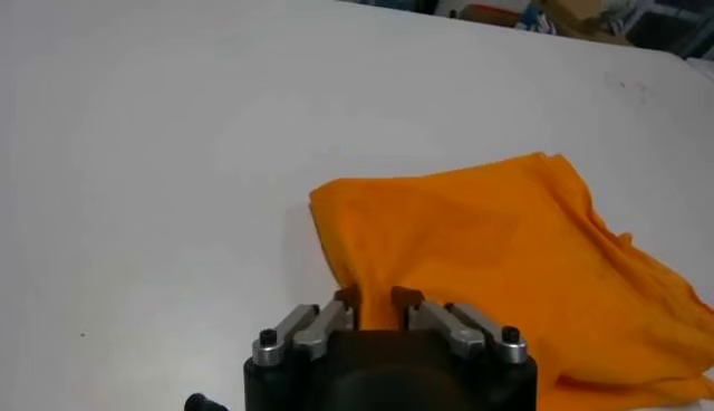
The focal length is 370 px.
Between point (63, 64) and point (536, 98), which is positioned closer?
point (63, 64)

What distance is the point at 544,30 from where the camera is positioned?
75.55 inches

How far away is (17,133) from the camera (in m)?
0.248

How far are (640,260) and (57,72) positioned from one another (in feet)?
1.665

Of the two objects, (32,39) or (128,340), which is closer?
(128,340)

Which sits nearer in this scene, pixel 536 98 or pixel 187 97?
pixel 187 97

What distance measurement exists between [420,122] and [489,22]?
6.843 ft

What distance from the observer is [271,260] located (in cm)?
23.9

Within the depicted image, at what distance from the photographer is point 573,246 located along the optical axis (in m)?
0.315

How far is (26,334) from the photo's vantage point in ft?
0.587

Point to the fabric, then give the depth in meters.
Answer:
[502, 257], 0.289 meters

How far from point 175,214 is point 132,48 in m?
0.199

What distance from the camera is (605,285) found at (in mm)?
294

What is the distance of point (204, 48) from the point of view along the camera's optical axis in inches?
14.37

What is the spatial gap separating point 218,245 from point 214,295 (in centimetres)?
3.5

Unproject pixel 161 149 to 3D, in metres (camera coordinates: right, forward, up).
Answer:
(-0.149, 0.272, 0.045)

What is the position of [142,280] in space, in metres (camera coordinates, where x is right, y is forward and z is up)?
(-0.126, 0.209, -0.041)

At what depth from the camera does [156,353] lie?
0.188 meters
